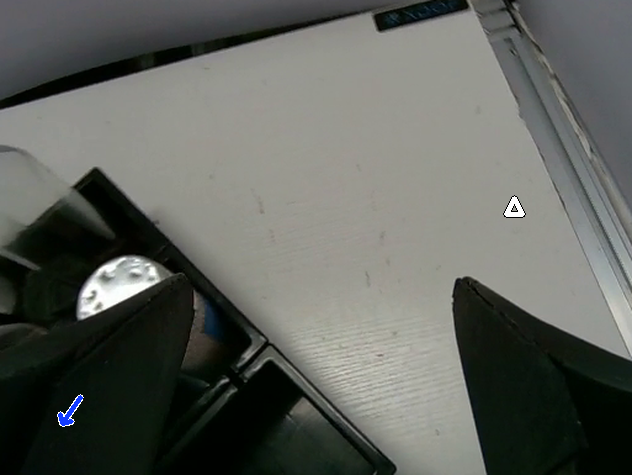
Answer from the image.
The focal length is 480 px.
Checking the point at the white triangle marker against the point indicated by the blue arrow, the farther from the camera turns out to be the point at the white triangle marker.
